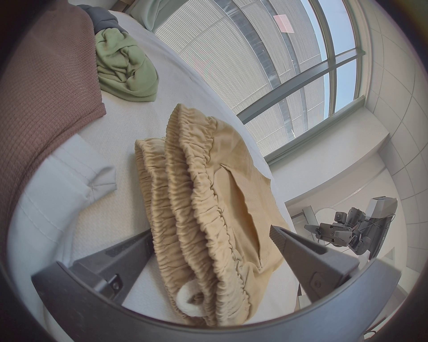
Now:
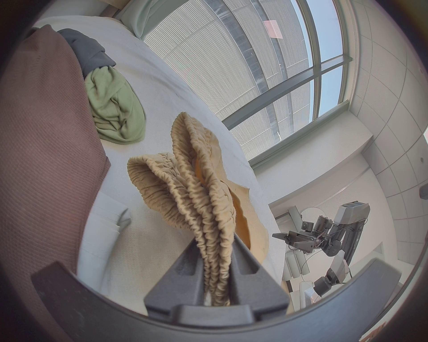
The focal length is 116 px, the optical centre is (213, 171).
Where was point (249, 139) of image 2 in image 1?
[262, 136]
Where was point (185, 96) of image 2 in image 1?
[198, 85]
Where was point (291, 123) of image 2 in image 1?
[305, 121]
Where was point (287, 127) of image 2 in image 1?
[302, 124]
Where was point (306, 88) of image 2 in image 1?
[320, 83]
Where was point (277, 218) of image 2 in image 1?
[292, 217]
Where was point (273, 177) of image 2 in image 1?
[287, 176]
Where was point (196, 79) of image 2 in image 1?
[208, 73]
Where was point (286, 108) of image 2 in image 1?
[299, 105]
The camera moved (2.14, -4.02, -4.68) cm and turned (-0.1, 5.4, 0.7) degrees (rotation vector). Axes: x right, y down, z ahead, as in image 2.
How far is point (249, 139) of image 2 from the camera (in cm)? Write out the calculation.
Same point in image 1: (262, 136)
Lens distortion: small
Corrected for the turn = (262, 136) rotated by (0.1, -5.4, -0.7) degrees = (249, 136)
Disparity in y = 136 − 139 = -3 px, too small to triangulate
Depth by eye ≈ 179.0 cm
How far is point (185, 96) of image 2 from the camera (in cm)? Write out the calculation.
Same point in image 1: (198, 85)
Lens distortion: too large to triangulate
Depth by eye ≈ 52.4 cm
